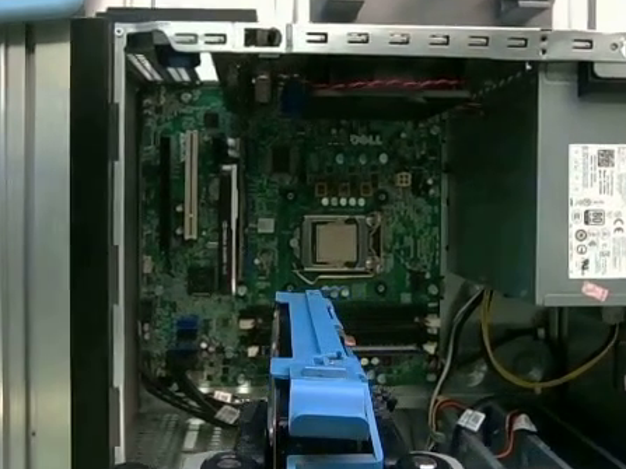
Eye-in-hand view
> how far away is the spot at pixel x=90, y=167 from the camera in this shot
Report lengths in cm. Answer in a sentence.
The estimated depth of the spot at pixel x=90, y=167 from the camera is 28.0 centimetres.
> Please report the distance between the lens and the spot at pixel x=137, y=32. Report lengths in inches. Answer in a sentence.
The distance from the camera to the spot at pixel x=137, y=32 is 11.2 inches.
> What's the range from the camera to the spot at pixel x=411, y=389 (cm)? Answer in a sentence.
The range from the camera to the spot at pixel x=411, y=389 is 47.5 centimetres.
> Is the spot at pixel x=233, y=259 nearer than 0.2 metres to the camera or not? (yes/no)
No.
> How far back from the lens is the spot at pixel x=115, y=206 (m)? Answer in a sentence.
In camera coordinates, the spot at pixel x=115, y=206 has a depth of 0.287 metres.
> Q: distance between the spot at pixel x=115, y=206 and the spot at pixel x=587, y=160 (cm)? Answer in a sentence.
The straight-line distance between the spot at pixel x=115, y=206 and the spot at pixel x=587, y=160 is 26.6 centimetres.
